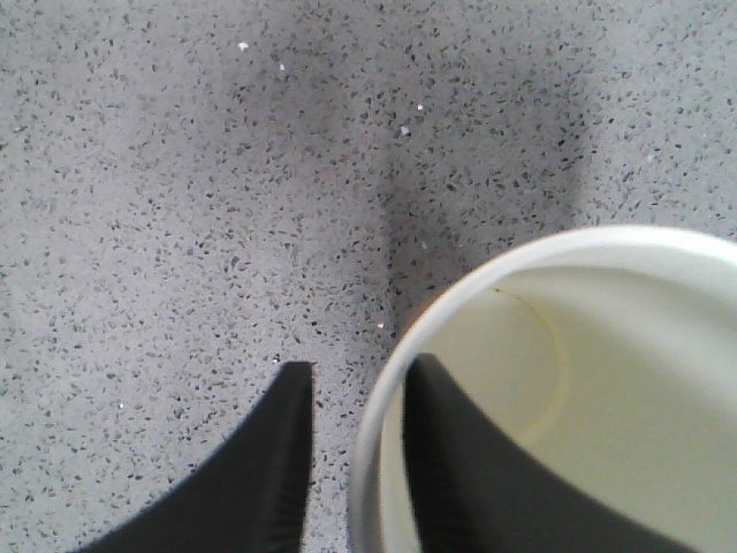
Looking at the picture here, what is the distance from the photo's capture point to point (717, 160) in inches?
8.62

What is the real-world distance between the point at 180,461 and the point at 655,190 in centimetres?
21.2

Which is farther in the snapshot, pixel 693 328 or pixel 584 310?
pixel 584 310

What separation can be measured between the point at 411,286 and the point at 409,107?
0.068m

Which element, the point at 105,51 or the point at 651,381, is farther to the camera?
the point at 105,51

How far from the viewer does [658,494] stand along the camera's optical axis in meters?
0.136

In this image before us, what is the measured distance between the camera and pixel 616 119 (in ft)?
0.712

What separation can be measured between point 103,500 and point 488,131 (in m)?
0.205

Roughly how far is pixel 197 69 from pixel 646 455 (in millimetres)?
193

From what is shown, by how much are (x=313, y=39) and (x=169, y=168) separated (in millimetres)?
74

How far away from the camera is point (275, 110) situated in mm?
220

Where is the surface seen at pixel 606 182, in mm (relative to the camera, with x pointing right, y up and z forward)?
(97, 27, 221)

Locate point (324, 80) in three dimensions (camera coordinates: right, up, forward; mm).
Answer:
(-12, 66, 217)

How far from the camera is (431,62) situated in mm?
214

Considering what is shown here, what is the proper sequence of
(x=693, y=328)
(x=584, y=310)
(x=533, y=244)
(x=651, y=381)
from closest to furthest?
1. (x=533, y=244)
2. (x=693, y=328)
3. (x=651, y=381)
4. (x=584, y=310)

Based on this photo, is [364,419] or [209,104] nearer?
[364,419]

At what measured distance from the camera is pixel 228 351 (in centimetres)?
22.0

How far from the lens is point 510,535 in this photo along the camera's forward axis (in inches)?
2.39

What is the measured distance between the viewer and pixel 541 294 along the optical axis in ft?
0.603

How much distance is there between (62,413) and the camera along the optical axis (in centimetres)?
21.9

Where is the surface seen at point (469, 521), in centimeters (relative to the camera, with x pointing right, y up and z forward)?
(1.4, -3.2, 6.8)

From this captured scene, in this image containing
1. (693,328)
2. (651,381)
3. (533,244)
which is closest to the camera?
(533,244)

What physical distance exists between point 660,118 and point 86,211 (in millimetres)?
220
